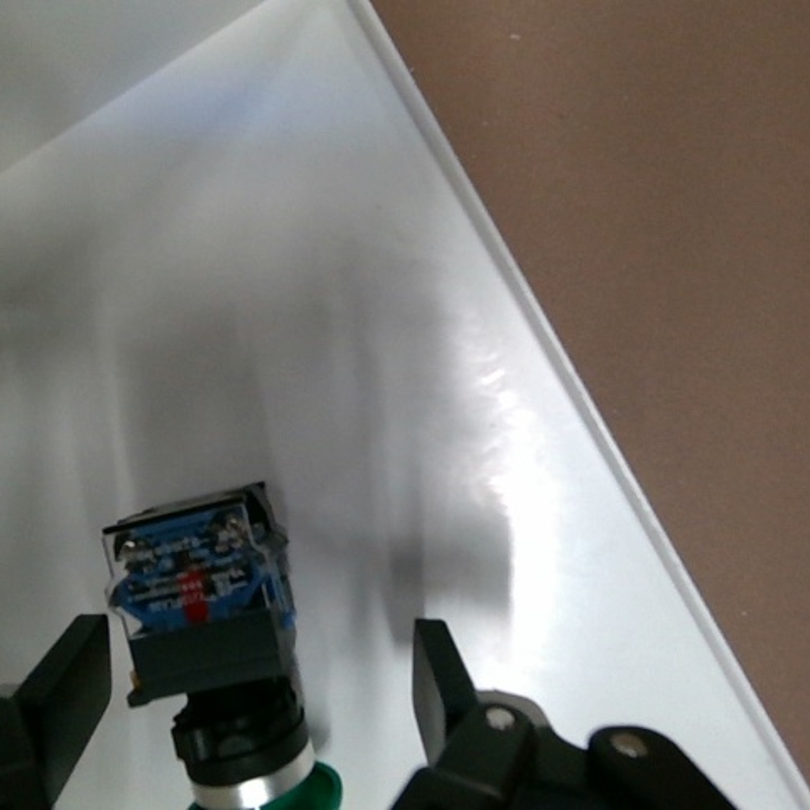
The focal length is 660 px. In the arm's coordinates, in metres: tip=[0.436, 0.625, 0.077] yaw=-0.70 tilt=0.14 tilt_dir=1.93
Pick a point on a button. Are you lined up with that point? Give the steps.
Button: at (199, 583)
Going straight down, the gripper lands at: (266, 645)
Gap right in the picture: about -0.010 m
Gap up in the picture: about 0.023 m
Picture right, in the arm's axes = (cos(yaw), sin(yaw)) = (cos(-0.70), sin(-0.70)) = (0.765, -0.644)
Picture up, in the arm's axes = (-sin(yaw), cos(yaw)) = (0.644, 0.765)
Move = gap right * picture right + gap up * picture up = -0.010 * (0.765, -0.644) + 0.023 * (0.644, 0.765) = (0.007, 0.024) m
Target = tip + move = (0.436, 0.625) + (0.007, 0.024) = (0.443, 0.649) m
Length of the move = sqrt(0.007^2 + 0.024^2) = 0.025 m
Lined up (within 0.02 m)? 0.025 >= 0.02, so no
